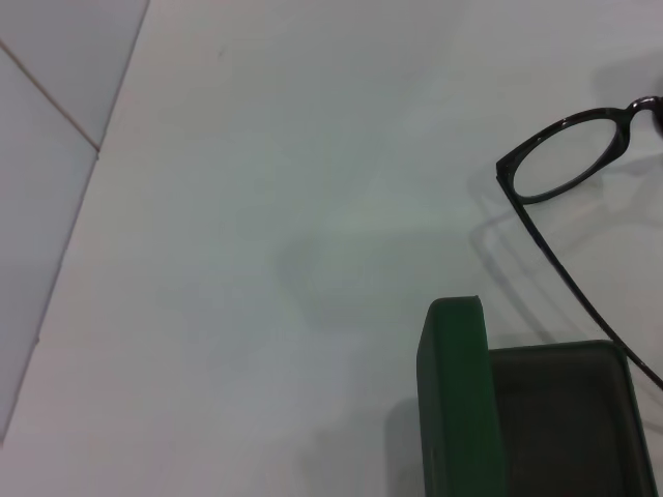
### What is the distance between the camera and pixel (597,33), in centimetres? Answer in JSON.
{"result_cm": 37.1}

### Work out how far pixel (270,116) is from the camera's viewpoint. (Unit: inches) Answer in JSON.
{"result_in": 16.3}

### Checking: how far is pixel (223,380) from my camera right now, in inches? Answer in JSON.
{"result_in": 12.9}

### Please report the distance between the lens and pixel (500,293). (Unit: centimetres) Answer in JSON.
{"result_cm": 30.9}

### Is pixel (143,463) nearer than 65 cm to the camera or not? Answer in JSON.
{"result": true}

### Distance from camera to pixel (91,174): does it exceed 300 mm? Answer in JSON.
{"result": true}

